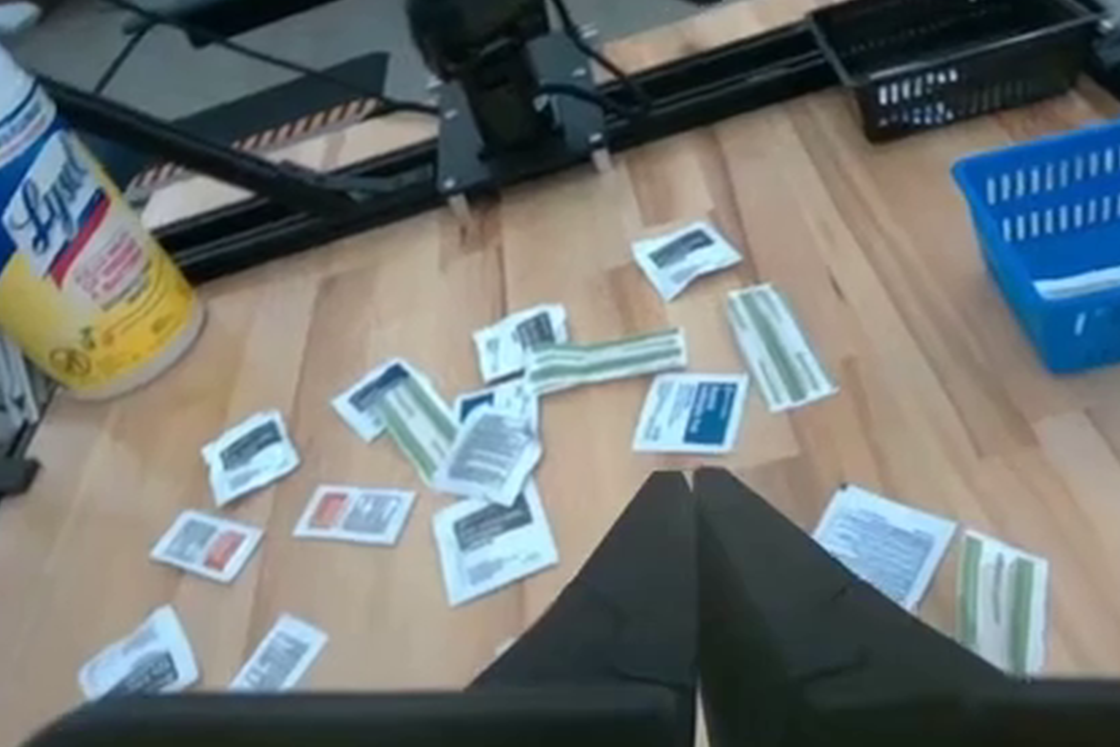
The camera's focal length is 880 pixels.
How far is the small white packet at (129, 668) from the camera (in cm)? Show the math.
True span ≈ 5.2 cm
Edge pixels: (83, 692), (184, 641)
Span in the image = √((184 − 83)² + (692 − 641)²) = 113 px
Distance from the camera = focal length × true span / span in the image = 880 × 5.2 / 113 = 40.5 cm
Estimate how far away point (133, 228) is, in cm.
56.3
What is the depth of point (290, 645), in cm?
39.8
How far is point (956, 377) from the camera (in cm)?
40.6
